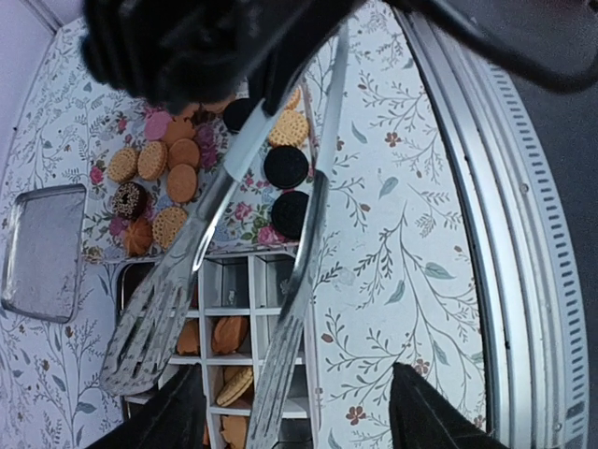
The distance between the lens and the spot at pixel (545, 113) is 0.315 m.
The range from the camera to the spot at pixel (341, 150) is 0.335 m.
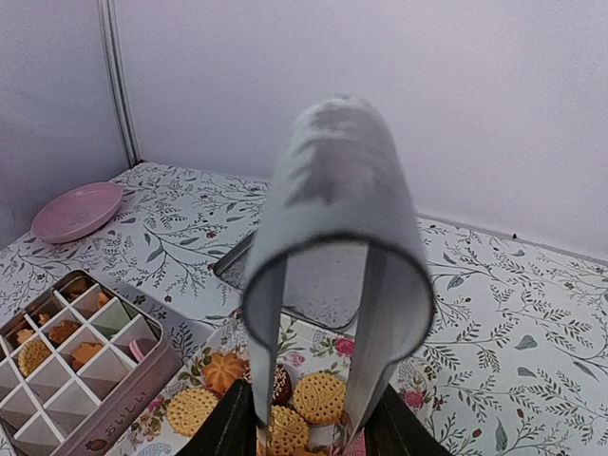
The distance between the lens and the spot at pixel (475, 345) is 0.286 m.
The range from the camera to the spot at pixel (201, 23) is 0.504 m.
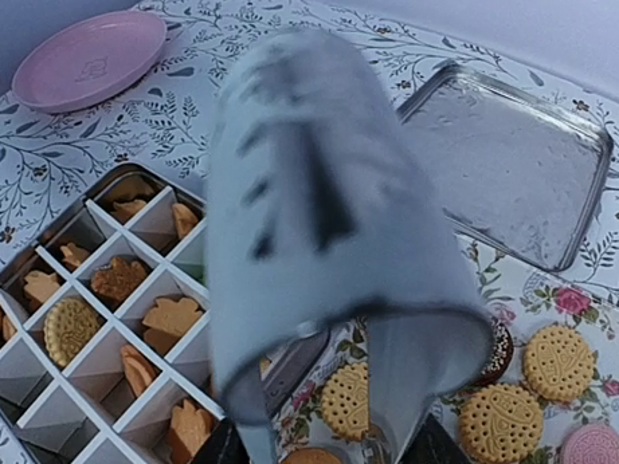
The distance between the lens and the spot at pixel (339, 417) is 0.235 m.
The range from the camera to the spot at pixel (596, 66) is 0.414 m.
